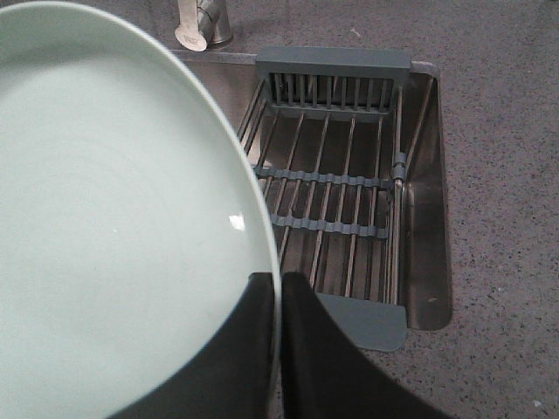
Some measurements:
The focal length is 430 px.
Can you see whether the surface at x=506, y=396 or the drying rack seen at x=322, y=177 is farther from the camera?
the drying rack seen at x=322, y=177

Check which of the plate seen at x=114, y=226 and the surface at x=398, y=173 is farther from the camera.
the surface at x=398, y=173

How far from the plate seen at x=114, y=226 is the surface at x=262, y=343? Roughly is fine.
10 cm

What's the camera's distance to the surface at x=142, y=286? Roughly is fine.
16 cm

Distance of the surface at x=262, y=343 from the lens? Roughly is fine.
8 cm

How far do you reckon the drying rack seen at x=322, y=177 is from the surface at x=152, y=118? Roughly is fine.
33 cm

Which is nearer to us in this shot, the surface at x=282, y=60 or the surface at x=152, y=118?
the surface at x=152, y=118

